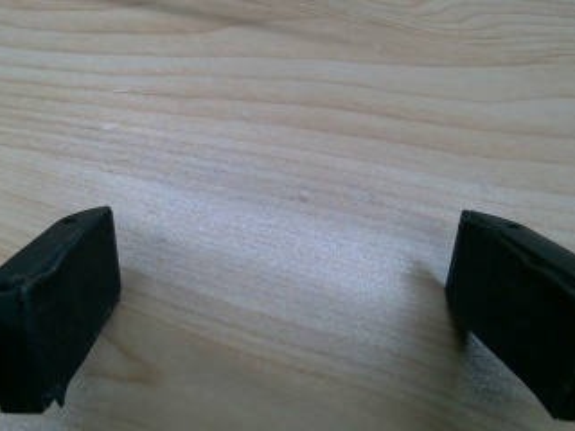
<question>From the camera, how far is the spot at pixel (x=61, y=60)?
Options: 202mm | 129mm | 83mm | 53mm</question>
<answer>129mm</answer>
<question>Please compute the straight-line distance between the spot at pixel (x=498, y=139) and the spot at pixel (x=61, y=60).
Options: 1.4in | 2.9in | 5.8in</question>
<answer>5.8in</answer>
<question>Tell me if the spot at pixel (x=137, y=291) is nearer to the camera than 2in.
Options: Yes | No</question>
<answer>No</answer>
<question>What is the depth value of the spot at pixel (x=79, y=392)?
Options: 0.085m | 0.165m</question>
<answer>0.085m</answer>
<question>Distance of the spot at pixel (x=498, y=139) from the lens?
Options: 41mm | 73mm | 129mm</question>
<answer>129mm</answer>
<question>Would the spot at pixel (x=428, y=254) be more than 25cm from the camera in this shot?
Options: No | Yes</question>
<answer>No</answer>
